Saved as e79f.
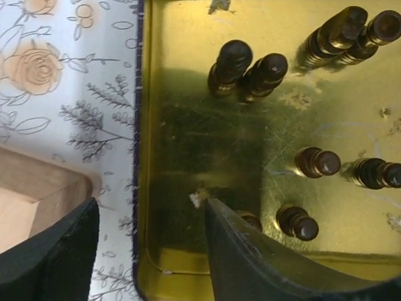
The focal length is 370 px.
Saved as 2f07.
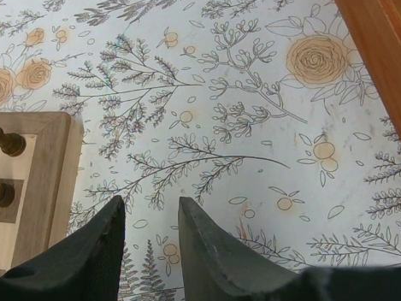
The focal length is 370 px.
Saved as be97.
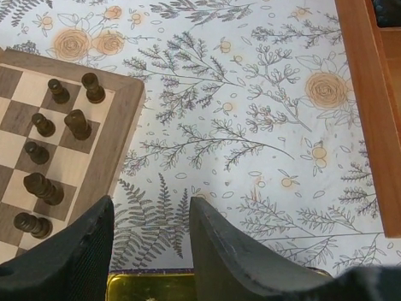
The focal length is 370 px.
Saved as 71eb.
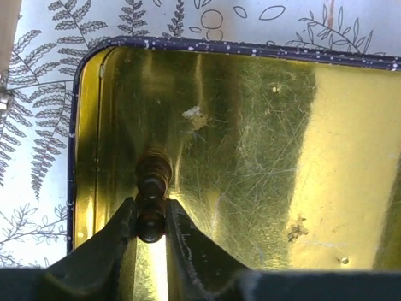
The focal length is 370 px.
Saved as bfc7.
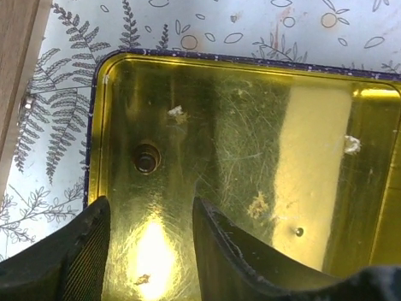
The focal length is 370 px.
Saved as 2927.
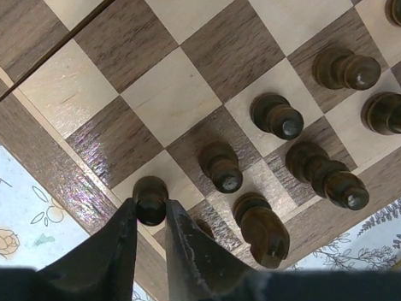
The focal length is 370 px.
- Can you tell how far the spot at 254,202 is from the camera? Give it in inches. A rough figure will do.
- About 6 inches.
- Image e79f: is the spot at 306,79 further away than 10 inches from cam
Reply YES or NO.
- NO.
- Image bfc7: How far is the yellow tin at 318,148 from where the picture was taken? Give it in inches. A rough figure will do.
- About 9 inches.
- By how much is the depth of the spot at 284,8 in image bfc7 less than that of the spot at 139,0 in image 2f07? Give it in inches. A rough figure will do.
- 4 inches.
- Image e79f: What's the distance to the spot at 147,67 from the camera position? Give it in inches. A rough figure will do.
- About 8 inches.
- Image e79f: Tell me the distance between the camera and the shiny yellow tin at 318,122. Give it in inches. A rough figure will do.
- About 8 inches.
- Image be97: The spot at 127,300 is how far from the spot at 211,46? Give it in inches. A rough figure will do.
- About 10 inches.
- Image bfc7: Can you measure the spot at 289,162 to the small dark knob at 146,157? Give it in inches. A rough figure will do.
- About 3 inches.
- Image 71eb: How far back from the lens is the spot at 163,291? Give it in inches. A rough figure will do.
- About 7 inches.
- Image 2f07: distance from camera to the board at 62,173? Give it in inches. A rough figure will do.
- About 10 inches.
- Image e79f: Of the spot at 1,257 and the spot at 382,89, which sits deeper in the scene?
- The spot at 382,89.
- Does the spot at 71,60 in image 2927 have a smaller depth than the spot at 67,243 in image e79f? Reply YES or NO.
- NO.
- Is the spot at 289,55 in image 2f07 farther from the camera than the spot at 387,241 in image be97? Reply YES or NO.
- NO.
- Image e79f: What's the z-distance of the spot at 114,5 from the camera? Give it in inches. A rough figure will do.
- About 8 inches.
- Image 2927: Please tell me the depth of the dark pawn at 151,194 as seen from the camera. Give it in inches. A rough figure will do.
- About 6 inches.
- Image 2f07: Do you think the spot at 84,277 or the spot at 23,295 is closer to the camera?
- The spot at 23,295.
